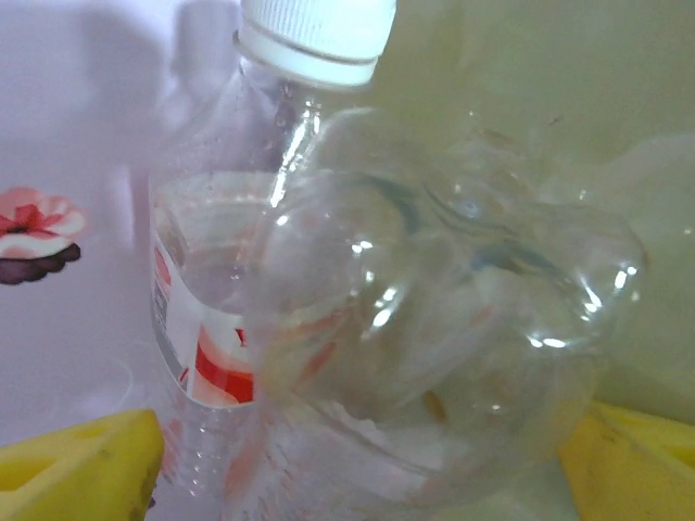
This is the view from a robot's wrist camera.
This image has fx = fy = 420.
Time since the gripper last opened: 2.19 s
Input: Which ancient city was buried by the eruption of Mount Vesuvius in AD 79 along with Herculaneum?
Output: Pompeii
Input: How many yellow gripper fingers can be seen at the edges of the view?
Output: Two
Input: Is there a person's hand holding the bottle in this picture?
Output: No, there isn't.
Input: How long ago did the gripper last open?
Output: 2.19 s ago
Input: Robot self-check: advance 1 centimeter in gripper direction; still short of the white-capped bottle at [206, 282]? Return a boolean.
Output: True
Input: For the fingers to point straight at the white-capped bottle at [206, 282], how much horizontal and vertical travel is needed? [cm]
Output: left: 3.8, then up: 2.3
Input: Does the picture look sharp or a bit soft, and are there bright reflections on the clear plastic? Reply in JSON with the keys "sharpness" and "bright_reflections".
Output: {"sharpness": "a bit soft", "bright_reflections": true}
